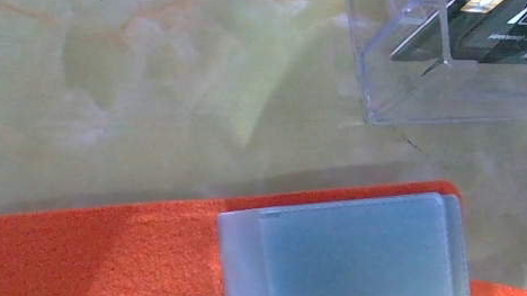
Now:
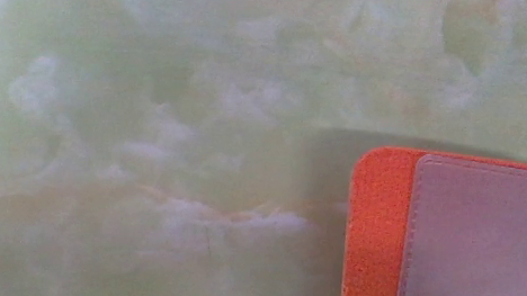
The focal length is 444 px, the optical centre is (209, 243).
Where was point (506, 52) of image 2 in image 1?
[140, 82]
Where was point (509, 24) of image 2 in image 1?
[143, 52]
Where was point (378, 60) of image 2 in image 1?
out of view
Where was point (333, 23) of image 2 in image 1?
out of view
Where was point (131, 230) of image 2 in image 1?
out of view
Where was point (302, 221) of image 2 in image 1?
out of view
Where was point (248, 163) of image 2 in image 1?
out of view
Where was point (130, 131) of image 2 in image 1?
out of view
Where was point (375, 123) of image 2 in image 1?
out of view
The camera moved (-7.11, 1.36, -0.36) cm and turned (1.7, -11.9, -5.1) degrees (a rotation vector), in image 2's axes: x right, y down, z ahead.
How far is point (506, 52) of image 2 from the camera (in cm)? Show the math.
Same point in image 1: (140, 82)
Lens distortion: small
With the camera's turn undone = (140, 82) rotated by (-1.7, 11.9, 5.1) degrees = (247, 97)
Shift in x = 247 - 506 = -259 px
Pixels from centre = 247 - 209 = 38 px
Depth = (focal length * move right - pixels from centre * move ahead) / shift = (444 * (-7.11) - 38 * (-0.36)) / (-259) = (-3156.84 - (-13.68)) / (-259) = -3143.16 / (-259) = 12.1 cm
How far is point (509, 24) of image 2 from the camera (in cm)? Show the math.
Same point in image 1: (143, 52)
Lens distortion: small
With the camera's turn undone = (143, 52) rotated by (-1.7, 11.9, 5.1) degrees = (252, 67)
Shift in x = 252 - 509 = -257 px
Pixels from centre = 252 - 209 = 43 px
Depth = (focal length * move right - pixels from centre * move ahead) / shift = (444 * (-7.11) - 43 * (-0.36)) / (-257) = (-3156.84 - (-15.48)) / (-257) = -3141.36 / (-257) = 12.2 cm
